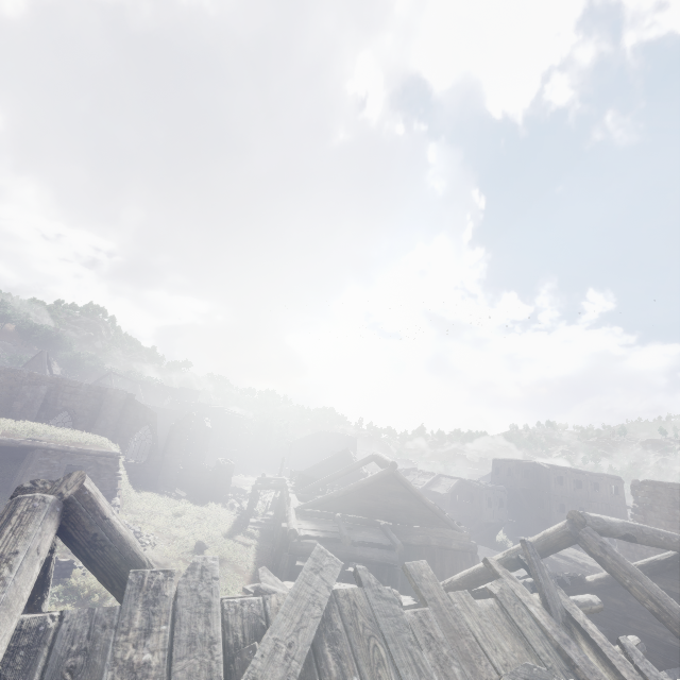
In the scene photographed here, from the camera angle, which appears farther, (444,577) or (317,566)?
(444,577)

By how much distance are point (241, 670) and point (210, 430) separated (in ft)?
122

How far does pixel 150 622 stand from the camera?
8.95 feet

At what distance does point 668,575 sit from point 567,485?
33431mm

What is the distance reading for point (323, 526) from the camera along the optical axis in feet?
48.3

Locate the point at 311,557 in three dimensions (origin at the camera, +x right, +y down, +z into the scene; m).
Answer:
(-0.32, 2.48, 3.88)

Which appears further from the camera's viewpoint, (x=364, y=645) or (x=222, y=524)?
(x=222, y=524)

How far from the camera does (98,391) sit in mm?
25203

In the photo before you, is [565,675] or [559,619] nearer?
[565,675]

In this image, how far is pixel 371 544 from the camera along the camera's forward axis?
14273 mm

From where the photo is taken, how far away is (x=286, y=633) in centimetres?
297

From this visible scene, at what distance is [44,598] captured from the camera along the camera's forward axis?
14.7 ft

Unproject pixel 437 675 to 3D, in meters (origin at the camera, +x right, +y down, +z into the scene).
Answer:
(0.94, 3.23, 3.28)

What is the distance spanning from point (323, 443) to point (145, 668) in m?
64.0

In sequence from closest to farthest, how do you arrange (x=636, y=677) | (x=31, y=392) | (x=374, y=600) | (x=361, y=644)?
(x=361, y=644) → (x=374, y=600) → (x=636, y=677) → (x=31, y=392)

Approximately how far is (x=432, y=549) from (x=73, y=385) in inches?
1013

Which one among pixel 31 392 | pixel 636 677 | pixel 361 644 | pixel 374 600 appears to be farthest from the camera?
pixel 31 392

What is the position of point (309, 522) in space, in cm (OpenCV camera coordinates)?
(-133, 803, 1498)

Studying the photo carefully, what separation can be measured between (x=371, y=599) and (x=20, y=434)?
2098cm

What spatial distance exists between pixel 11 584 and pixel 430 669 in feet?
11.8

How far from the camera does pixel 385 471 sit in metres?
16.8

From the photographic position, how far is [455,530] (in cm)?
1694

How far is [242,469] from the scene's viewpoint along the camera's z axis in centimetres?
5844
